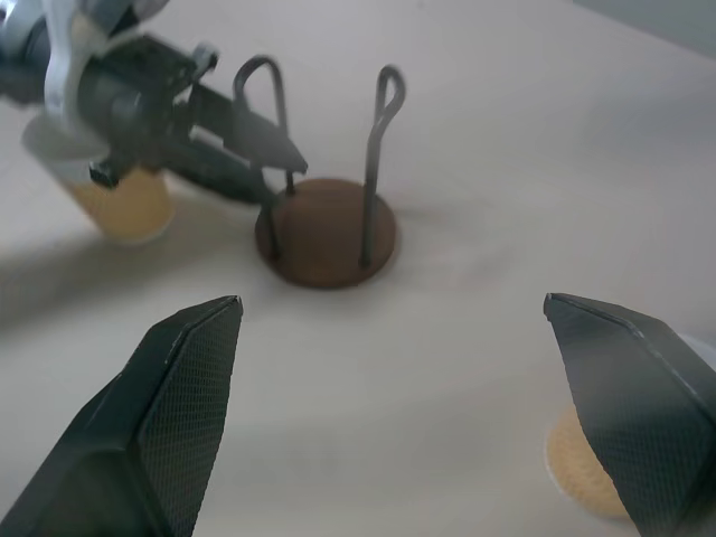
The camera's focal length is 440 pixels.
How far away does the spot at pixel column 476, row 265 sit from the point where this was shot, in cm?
32.1
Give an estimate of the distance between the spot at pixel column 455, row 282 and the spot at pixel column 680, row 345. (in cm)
24.2
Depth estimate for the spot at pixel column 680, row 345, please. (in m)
0.070
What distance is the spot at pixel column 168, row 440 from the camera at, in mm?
64
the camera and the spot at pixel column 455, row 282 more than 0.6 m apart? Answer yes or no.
no
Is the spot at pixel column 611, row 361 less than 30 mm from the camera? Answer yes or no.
no
